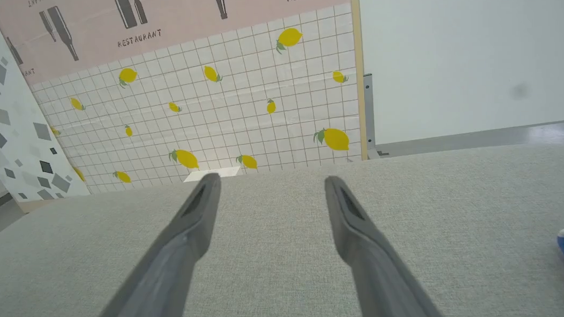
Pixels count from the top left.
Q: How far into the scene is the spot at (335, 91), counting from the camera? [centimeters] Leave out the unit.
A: 85.9
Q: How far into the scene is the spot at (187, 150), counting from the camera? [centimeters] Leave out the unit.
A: 102.6
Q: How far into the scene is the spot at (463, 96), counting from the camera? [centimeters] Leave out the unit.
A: 99.2
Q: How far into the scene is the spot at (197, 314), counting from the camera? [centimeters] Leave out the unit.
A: 22.9
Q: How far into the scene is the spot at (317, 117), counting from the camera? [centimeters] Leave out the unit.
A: 90.2
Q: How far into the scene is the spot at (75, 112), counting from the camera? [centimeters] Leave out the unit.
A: 100.4
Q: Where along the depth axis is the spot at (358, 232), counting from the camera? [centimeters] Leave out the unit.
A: 8.3
